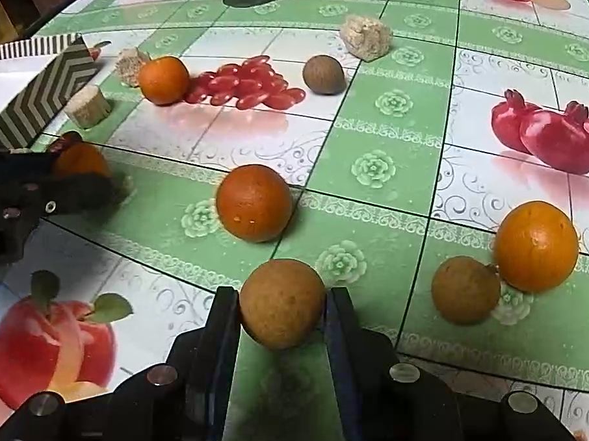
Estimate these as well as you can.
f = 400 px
<question>If you scanned the image starting at its left edge, which would you reach last, the brown fruit located at (285, 293) or the tan round fruit located at (465, 287)?</question>
<answer>the tan round fruit</answer>
<question>If the picture were gradually cropped from its right side, which of the brown fruit located at (285, 293) or the bright orange located at (537, 243) would survive longer?</question>
<answer>the brown fruit</answer>
<question>In which direction, left or right, would the tan round fruit located at (465, 287) travel across the frame if it were brought toward the middle?</question>
<answer>left</answer>
